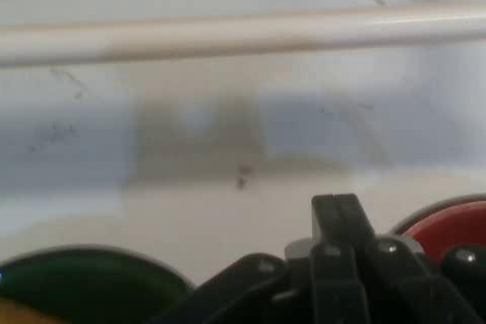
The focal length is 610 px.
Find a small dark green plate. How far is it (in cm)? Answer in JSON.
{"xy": [97, 288], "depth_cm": 26.3}
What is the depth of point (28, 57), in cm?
25.0
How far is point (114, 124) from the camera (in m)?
0.373
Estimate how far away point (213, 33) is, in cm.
25.6
